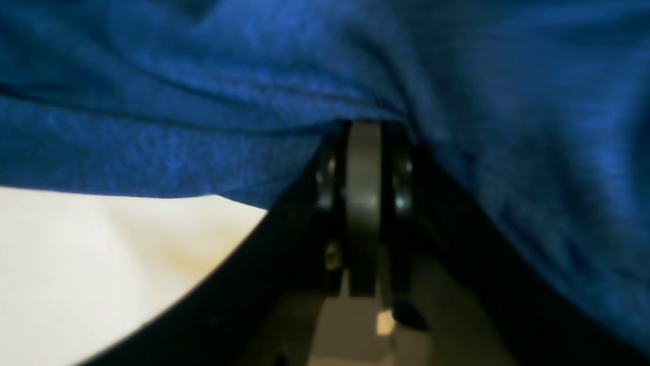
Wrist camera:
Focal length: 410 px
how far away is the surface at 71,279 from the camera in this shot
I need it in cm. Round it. 14
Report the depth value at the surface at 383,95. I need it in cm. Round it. 11
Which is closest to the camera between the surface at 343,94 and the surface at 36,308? surface at 343,94
